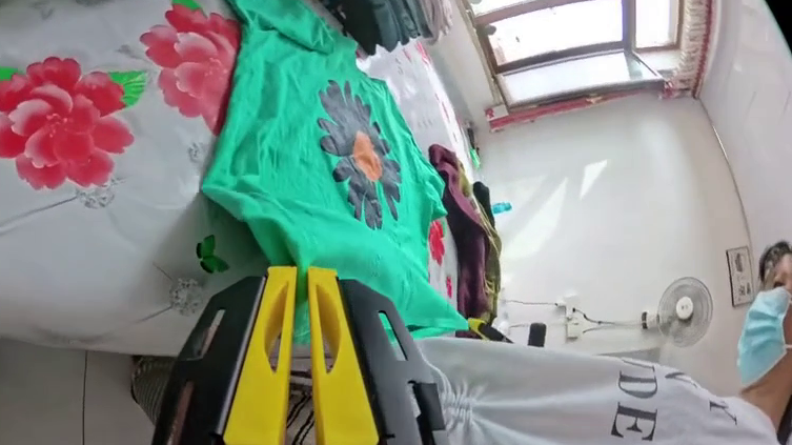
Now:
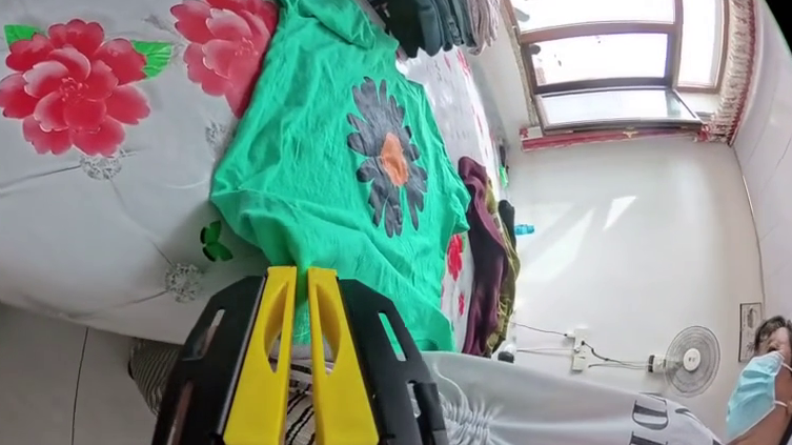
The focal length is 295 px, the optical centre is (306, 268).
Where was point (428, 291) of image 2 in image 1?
[416, 279]
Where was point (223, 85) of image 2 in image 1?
[198, 106]
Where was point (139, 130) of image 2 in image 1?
[126, 158]
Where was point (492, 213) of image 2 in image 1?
[468, 195]
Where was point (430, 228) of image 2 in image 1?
[409, 218]
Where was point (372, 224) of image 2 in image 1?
[355, 220]
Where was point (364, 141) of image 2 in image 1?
[336, 142]
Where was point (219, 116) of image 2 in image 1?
[198, 136]
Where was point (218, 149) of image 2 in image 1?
[202, 168]
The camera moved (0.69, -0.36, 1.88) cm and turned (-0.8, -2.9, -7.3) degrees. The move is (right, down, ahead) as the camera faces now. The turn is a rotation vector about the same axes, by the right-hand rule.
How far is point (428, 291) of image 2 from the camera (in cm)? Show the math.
In image 1: (416, 279)
Lens distortion: small
Without the rotation = (416, 279) rotated by (0.8, 2.9, 7.3) degrees = (431, 290)
Parallax in x = 431 - 428 = 3 px, too small to triangulate
Depth by eye ≈ 65.5 cm
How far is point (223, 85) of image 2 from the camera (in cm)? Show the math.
In image 1: (198, 106)
Lens distortion: too large to triangulate
Depth by eye ≈ 27.5 cm
